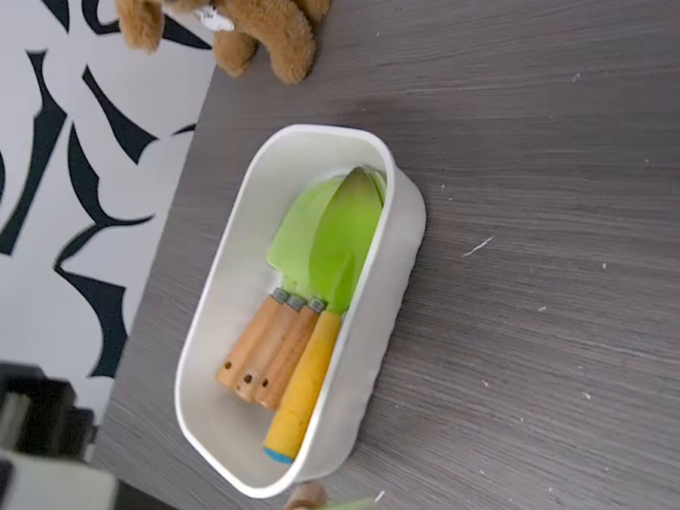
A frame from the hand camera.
**Question:** please estimate depth for the white storage box at 384,297
(Unit: centimetres) No need to be exact. Tell me briefly.
**Answer:** Maybe 34 centimeters.

**Question:** Estimate, in the real 3D scene, the distance from the white storage box at 384,297 to the surface at 529,267. (Unit: centimetres) No need to be exact. Answer in a sentence.
**Answer:** That's roughly 10 centimeters.

**Question:** Now determine: the surface at 529,267 or the surface at 462,117, which is farther from the camera? Answer in a sentence.
**Answer:** I think the surface at 462,117.

**Question:** Taking the surface at 644,39 as the reference, how far behind it is the surface at 94,53 in depth in centimetres? No need to be exact. Tell me briefly.
**Answer:** Close to 33 centimeters.

**Question:** What's the depth to the surface at 645,333 in centimetres? No need to be exact. Answer in a sentence.
**Answer:** The depth is 26 centimeters.

**Question:** Estimate how far from the lens the surface at 593,284 is. (Unit: centimetres) No need to be exact. Tell me briefly.
**Answer:** Close to 29 centimeters.

